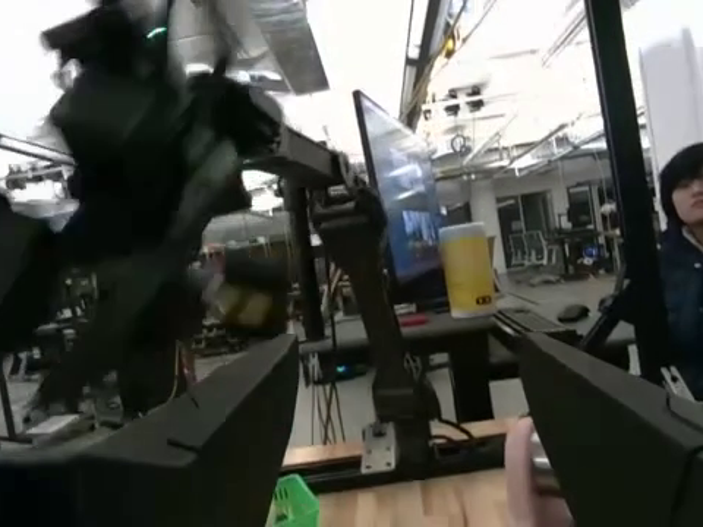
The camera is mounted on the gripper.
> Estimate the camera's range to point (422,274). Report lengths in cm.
122.7 cm.
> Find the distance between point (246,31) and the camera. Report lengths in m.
3.528 m.
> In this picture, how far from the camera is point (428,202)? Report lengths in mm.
1424 mm.
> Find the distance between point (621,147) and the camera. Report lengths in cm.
64.3 cm.
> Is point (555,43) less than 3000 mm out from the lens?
No.
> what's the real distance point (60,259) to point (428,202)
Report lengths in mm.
1257 mm.
